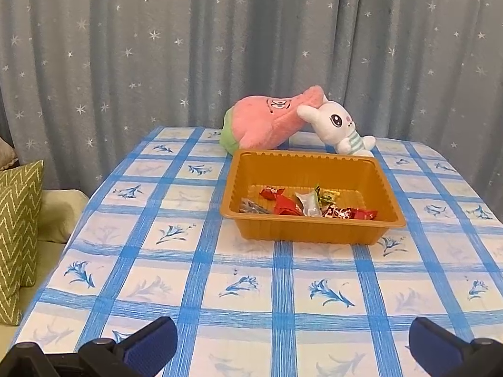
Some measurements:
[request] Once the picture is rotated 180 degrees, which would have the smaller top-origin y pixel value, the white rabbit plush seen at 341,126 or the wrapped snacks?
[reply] the wrapped snacks
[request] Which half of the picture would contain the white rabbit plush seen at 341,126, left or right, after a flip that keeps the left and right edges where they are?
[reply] right
